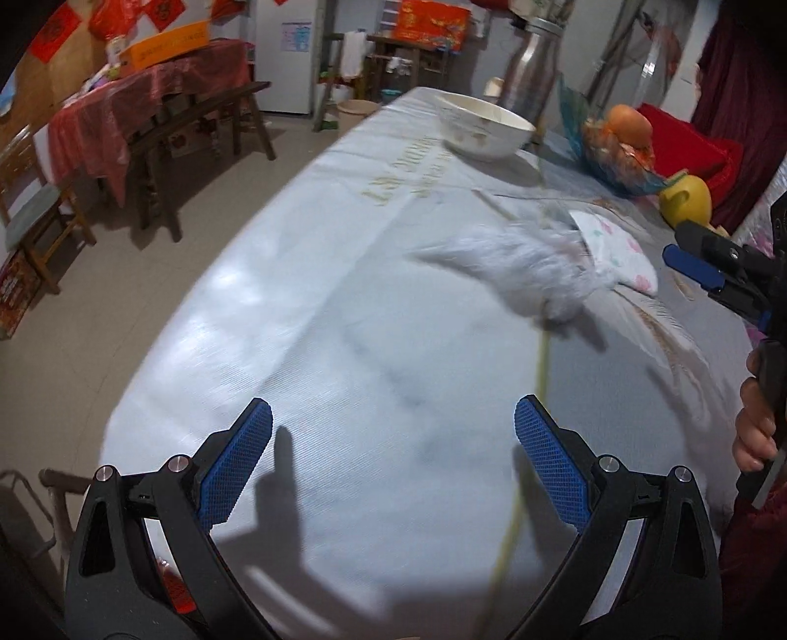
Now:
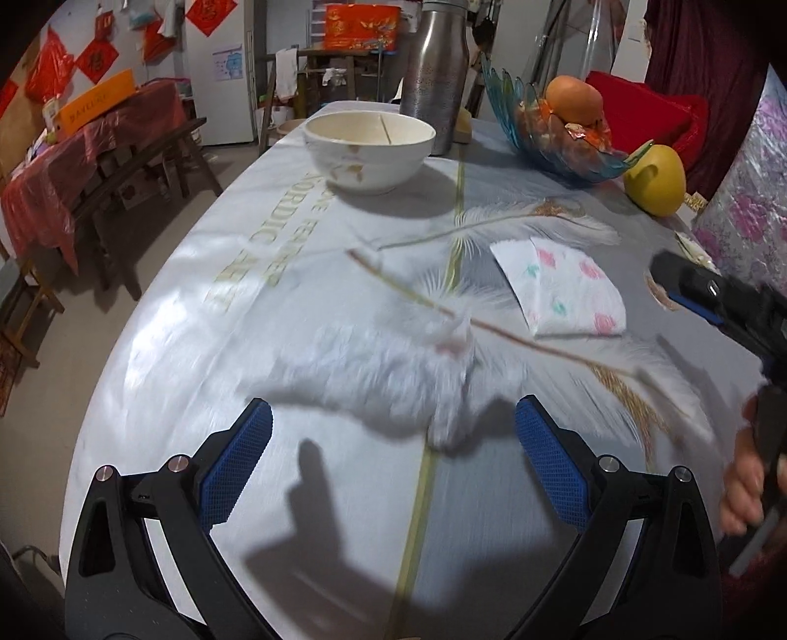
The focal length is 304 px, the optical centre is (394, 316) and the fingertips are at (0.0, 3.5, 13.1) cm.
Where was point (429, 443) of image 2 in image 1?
[546, 316]
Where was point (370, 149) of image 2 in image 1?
[495, 125]
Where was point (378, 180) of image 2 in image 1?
[492, 150]
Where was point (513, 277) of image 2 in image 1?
[585, 234]
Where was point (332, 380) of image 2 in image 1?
[484, 257]
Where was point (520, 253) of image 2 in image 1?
[589, 221]
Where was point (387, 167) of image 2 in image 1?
[502, 142]
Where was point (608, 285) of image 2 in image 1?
[646, 260]
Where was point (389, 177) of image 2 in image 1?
[498, 150]
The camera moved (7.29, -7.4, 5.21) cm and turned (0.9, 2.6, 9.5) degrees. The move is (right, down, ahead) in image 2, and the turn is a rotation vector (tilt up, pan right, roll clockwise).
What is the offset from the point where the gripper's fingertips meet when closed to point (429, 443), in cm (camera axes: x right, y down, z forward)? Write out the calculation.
Same point in image 1: (546, 316)
Lens distortion: too large to triangulate
Estimated depth ≈ 13.4 cm
Right of the camera ≈ 1.6 cm
Down from the camera ≈ 6.0 cm
From the fingertips = (right, down, depth) − fingertips = (1.6, 6.0, 13.4) − (0.0, 3.5, 13.1) = (1.6, 2.5, 0.3) cm
Between the fingers? no
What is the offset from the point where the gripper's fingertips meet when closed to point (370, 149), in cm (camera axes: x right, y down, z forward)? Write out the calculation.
Same point in image 1: (495, 125)
Lens distortion: too large to triangulate
Estimated depth ≈ 19.3 cm
Right of the camera ≈ -1.8 cm
Down from the camera ≈ -11.9 cm
From the fingertips = (right, down, depth) − fingertips = (-1.8, -11.9, 19.3) − (0.0, 3.5, 13.1) = (-1.8, -15.4, 6.2) cm
Between the fingers? no
